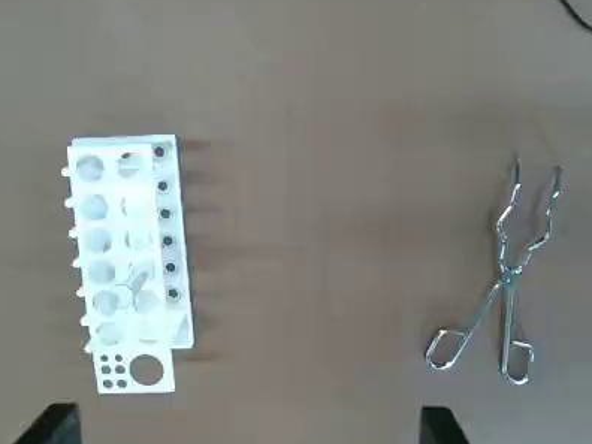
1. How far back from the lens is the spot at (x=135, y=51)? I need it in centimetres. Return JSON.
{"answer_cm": 53.9}
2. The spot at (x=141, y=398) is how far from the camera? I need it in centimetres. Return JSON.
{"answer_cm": 62.4}
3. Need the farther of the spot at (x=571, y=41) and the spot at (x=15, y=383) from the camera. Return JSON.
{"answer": "spot at (x=15, y=383)"}
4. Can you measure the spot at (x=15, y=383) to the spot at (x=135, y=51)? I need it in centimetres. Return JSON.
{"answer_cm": 37.9}
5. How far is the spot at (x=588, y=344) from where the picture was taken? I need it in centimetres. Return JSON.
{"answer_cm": 60.0}
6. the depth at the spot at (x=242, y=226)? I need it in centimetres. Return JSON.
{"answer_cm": 57.7}
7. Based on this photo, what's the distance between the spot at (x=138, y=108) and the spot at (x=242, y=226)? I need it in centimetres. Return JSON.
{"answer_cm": 15.2}
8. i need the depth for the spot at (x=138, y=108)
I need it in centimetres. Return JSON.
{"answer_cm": 55.1}
